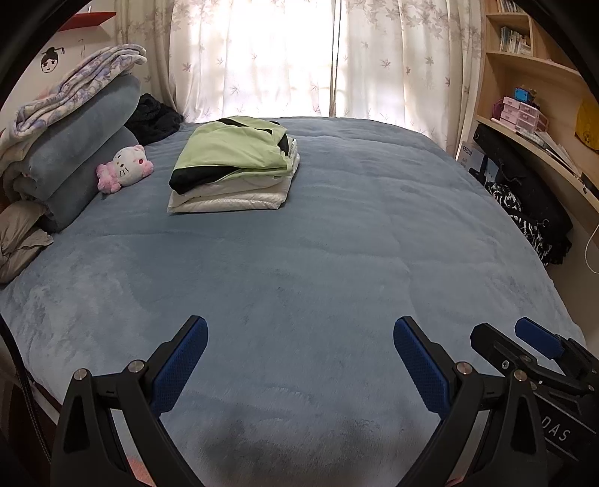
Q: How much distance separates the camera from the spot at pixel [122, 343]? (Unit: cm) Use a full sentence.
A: The spot at pixel [122, 343] appears at a camera distance of 24.5 centimetres.
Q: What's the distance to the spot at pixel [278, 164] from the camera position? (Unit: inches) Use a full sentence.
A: The estimated depth of the spot at pixel [278, 164] from the camera is 17.0 inches.
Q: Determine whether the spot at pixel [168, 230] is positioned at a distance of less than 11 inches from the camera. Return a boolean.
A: false
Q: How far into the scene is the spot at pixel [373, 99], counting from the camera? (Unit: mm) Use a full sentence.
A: The range from the camera to the spot at pixel [373, 99] is 1049 millimetres.
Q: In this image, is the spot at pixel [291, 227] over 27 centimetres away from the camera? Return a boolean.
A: true
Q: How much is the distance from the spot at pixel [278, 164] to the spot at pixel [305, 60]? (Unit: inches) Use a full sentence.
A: From the spot at pixel [278, 164] to the spot at pixel [305, 60] it is 40.8 inches.
